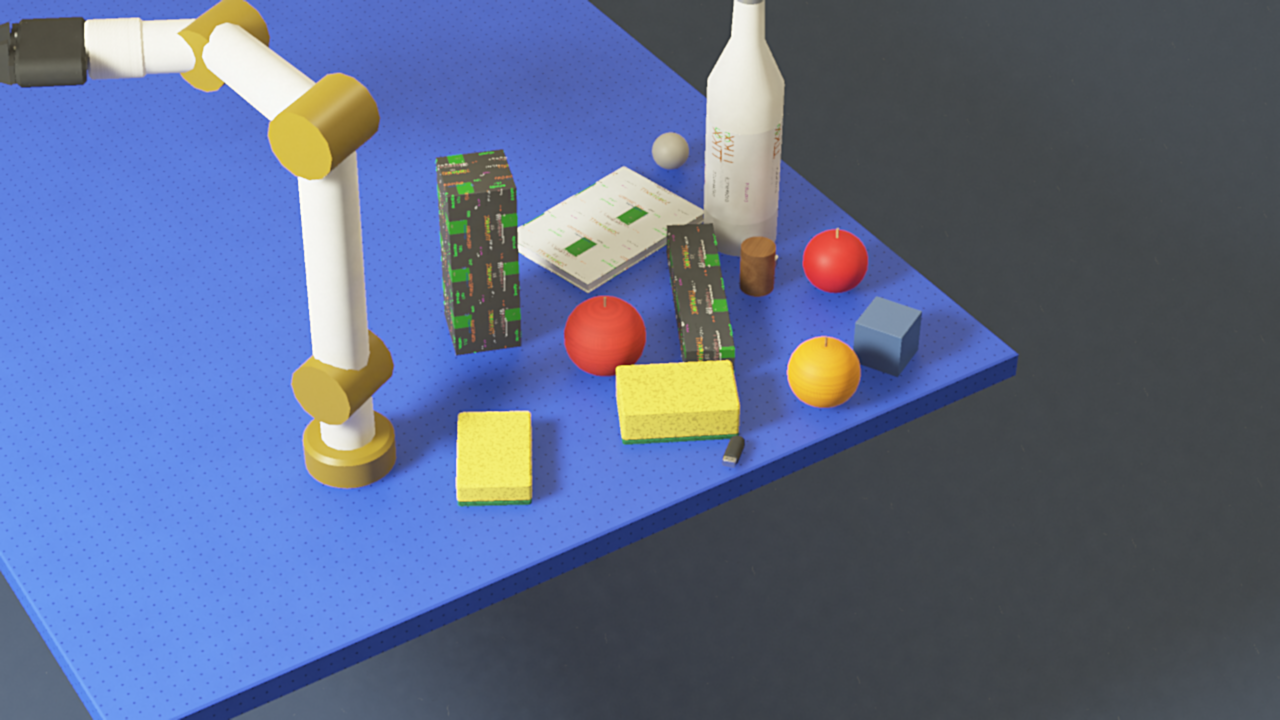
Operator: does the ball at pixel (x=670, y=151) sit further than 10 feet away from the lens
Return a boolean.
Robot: false
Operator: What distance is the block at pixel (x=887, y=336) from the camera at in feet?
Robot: around 7.5 feet
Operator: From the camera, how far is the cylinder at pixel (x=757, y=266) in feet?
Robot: around 7.8 feet
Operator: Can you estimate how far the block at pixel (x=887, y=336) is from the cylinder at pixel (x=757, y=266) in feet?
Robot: around 0.6 feet
